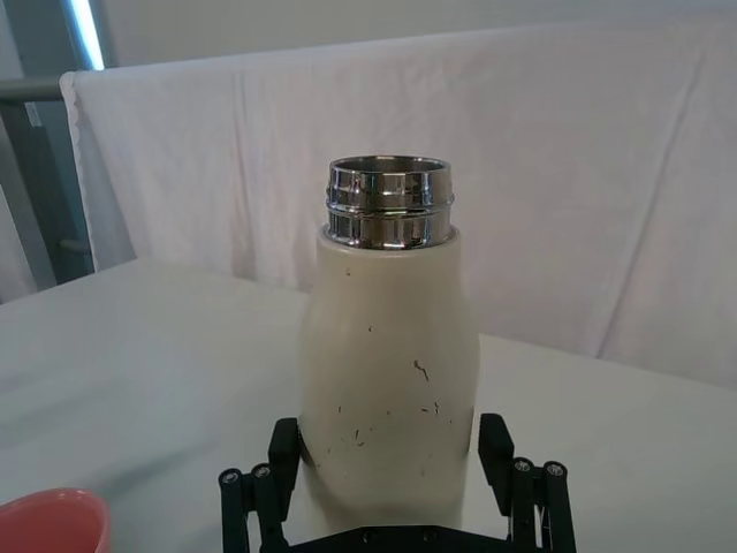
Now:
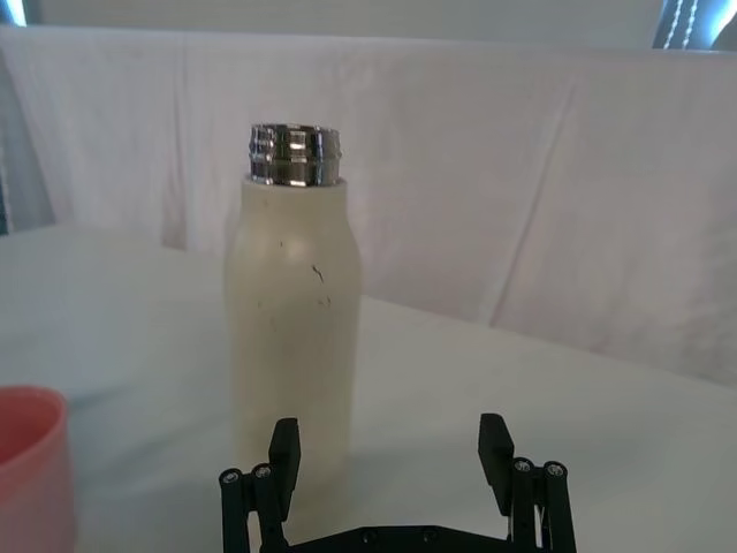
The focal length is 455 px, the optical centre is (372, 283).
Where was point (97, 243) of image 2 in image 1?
[170, 277]
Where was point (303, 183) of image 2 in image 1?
[401, 245]
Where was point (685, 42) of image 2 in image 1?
out of view
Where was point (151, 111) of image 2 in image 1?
[215, 139]
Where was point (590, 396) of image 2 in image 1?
out of view
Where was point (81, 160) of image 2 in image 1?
[153, 194]
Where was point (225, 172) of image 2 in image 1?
[291, 196]
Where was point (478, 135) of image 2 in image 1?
[576, 134]
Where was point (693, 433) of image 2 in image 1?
out of view
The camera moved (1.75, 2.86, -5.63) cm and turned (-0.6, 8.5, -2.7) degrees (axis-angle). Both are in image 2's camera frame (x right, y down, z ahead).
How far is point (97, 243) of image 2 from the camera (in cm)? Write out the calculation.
In image 1: (170, 277)
Lens distortion: small
With the camera's turn undone = (170, 277) rotated by (0.6, -8.5, 2.7) degrees = (83, 260)
Shift in y = 260 - 243 = 17 px
Pixels from centre = 260 - 283 = -23 px
Depth = (focal length · move down - pixels from centre · move ahead) / shift = (455 · 2.86 - (-23) · (-5.63)) / 17 = (1301.3 - 129.49) / 17 = 1171.81 / 17 = 68.9 cm
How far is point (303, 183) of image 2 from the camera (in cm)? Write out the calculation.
In image 1: (401, 245)
Lens distortion: small
With the camera's turn undone = (401, 245) rotated by (0.6, -8.5, 2.7) degrees = (335, 240)
Shift in y = 240 - 183 = 57 px
Pixels from centre = 240 - 283 = -43 px
Depth = (focal length · move down - pixels from centre · move ahead) / shift = (455 · 2.86 - (-43) · (-5.63)) / 57 = (1301.3 - 242.09) / 57 = 1059.21 / 57 = 18.6 cm
